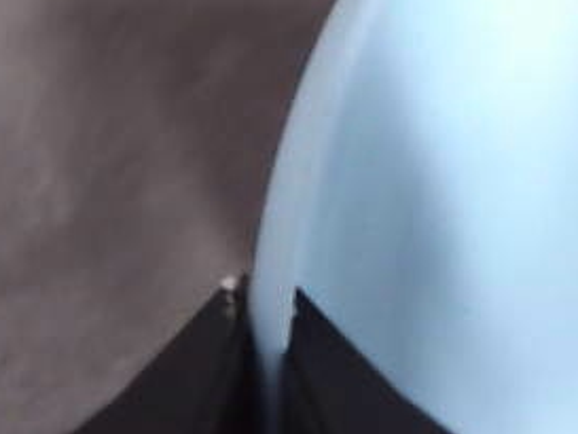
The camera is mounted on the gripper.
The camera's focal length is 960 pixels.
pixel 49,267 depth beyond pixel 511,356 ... 10.0 centimeters.
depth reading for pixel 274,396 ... 11.6 centimeters.
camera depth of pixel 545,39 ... 17.5 centimeters.
